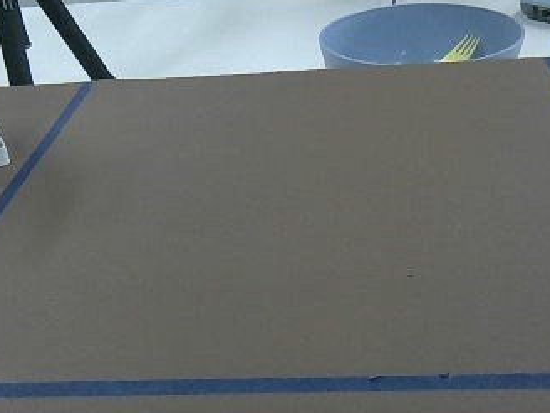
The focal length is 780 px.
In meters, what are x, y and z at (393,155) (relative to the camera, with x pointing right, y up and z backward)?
(0.080, 0.035, -0.534)

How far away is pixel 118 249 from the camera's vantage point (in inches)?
17.91

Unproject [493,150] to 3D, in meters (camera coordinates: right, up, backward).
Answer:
(0.147, 0.038, -0.529)

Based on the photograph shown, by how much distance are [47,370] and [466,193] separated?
26.7 centimetres

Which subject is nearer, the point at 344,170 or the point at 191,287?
the point at 191,287

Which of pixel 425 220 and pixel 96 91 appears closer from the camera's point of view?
pixel 425 220

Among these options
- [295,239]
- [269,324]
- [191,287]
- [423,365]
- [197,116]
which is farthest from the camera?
[197,116]

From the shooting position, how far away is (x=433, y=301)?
388mm

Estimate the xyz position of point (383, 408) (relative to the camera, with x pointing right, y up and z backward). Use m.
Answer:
(0.046, -0.086, -0.325)

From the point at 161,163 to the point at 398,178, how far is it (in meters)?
0.166

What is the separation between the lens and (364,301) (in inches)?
15.45

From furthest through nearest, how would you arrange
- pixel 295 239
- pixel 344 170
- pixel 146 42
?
pixel 146 42, pixel 344 170, pixel 295 239

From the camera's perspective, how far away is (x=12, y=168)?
0.562m

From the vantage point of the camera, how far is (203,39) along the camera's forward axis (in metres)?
1.128

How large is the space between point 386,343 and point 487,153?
0.210 metres

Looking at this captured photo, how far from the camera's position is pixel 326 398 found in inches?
13.11

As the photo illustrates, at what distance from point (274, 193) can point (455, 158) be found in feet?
0.408

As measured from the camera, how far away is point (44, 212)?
501 millimetres

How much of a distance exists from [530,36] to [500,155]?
0.576 metres

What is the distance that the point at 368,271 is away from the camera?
416 millimetres

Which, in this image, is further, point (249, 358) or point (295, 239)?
point (295, 239)

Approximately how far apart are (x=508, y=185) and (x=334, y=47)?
355 millimetres

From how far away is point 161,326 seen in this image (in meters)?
0.387
